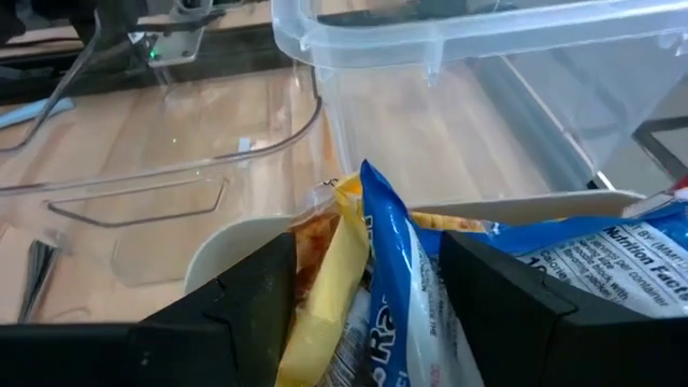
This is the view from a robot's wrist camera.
What tool-frame translation puts the tip on the blue packet seen at (x=421, y=356)? -> 0.6 cm to the right, 0.3 cm down and 3.9 cm back, gripper frame.
